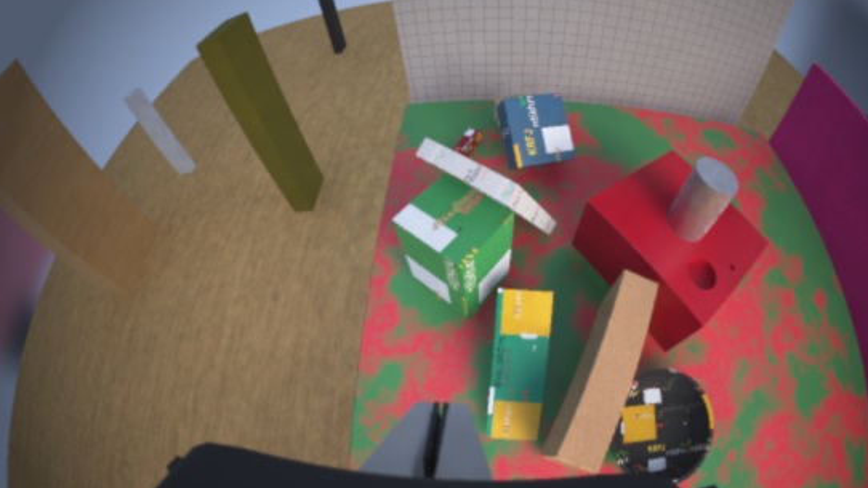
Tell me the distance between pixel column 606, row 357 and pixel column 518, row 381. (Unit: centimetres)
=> 7.7 centimetres
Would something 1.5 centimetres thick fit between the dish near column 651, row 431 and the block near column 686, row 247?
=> yes
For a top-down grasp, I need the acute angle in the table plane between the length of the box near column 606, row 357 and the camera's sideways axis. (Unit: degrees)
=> 60 deg
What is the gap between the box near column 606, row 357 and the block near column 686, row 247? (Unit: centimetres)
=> 0.5 centimetres
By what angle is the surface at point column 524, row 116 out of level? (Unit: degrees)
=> 42 deg
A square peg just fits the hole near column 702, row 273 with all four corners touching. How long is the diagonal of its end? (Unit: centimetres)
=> 3.3 centimetres
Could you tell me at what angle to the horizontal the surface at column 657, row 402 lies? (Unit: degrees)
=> 0 deg
